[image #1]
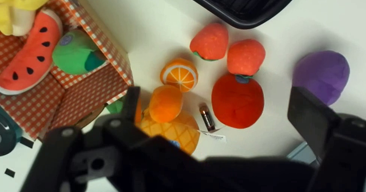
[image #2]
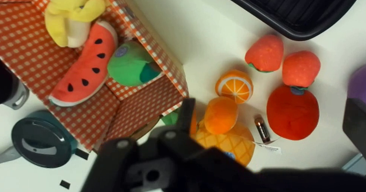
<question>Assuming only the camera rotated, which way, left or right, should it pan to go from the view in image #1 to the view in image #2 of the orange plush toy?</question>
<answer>left</answer>
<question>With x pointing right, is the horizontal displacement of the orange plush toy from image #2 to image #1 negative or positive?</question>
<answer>negative</answer>
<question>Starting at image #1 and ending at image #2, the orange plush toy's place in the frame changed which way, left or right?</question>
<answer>right</answer>
